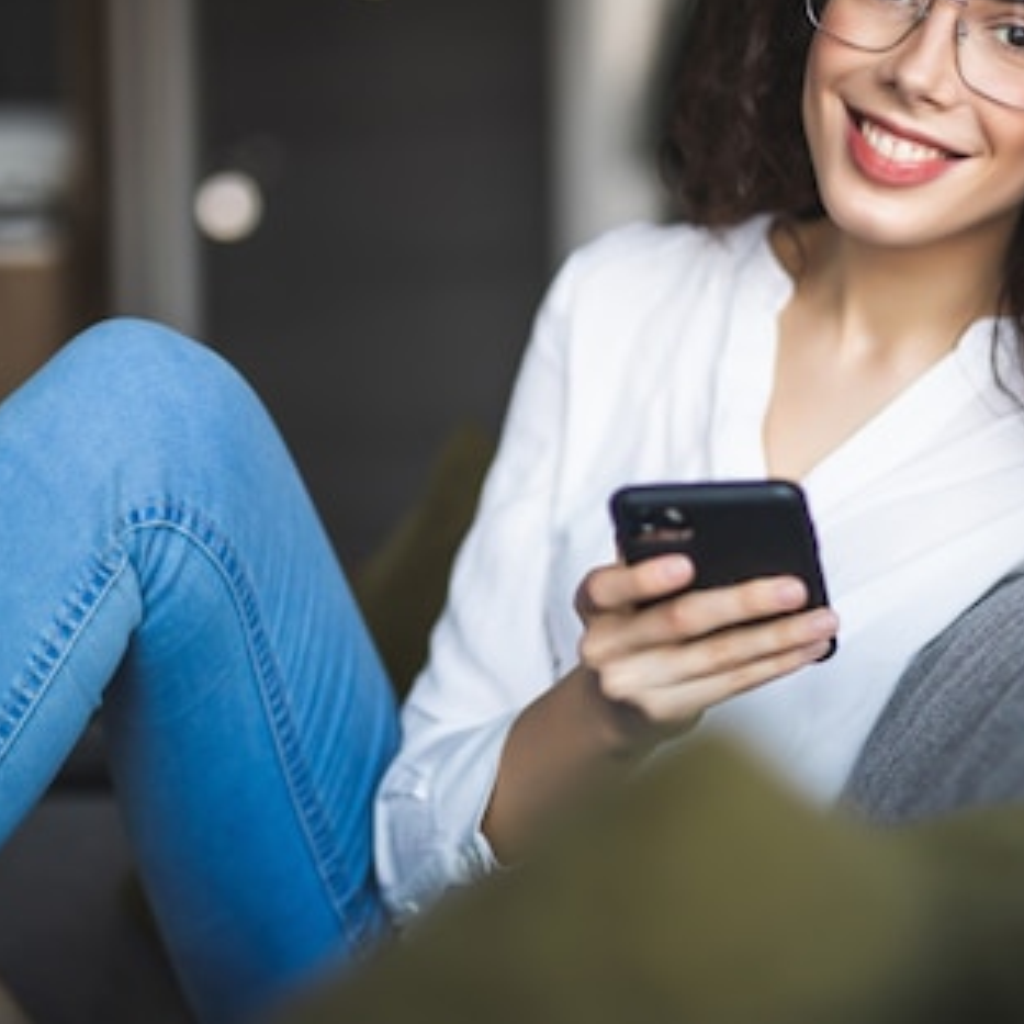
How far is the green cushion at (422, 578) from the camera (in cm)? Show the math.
Edges: (486, 431), (398, 697)
Actual size ≈ 24.9 cm
Size in pixels = √((486 − 398)² + (697 − 431)²) = 280 px
Focal length ≈ 2180 px
Depth = focal length × actual size ÷ size in pixels = 2180 × 24.9 ÷ 280 = 193.9 cm
